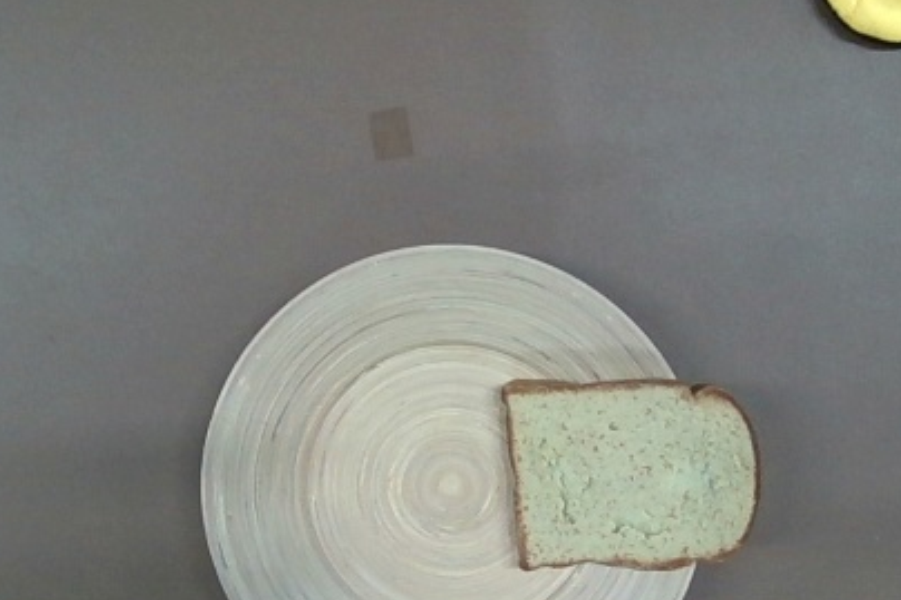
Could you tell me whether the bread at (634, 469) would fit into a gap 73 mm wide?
no

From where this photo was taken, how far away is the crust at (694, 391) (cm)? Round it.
About 48 cm.

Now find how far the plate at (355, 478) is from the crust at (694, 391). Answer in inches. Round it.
About 8 in.

